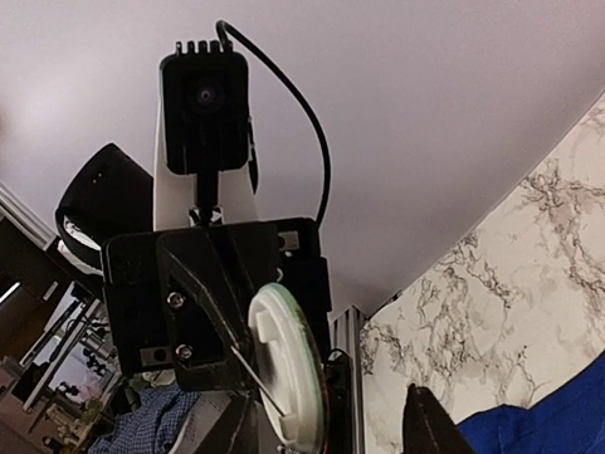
Operator: I need to know which of pixel (x=416, y=442) and pixel (x=281, y=112) is farther from the camera.
Robot: pixel (x=281, y=112)
Operator: With pixel (x=239, y=361) as zero, what's the depth of pixel (x=421, y=145)? Roughly is fine.
Robot: 20 inches
Operator: please estimate depth for pixel (x=82, y=406)
Roughly is fine.
Robot: 115 inches
